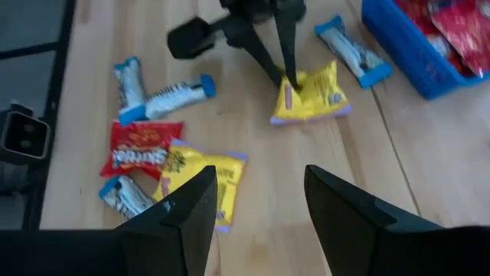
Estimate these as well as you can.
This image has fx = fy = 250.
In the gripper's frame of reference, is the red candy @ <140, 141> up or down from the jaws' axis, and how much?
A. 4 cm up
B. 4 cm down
B
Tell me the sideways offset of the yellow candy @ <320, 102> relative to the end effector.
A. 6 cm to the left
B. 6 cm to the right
B
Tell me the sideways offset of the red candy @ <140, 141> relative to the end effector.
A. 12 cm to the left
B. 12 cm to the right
A
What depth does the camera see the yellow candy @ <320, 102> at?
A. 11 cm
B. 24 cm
B
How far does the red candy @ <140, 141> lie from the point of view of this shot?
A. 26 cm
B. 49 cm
A
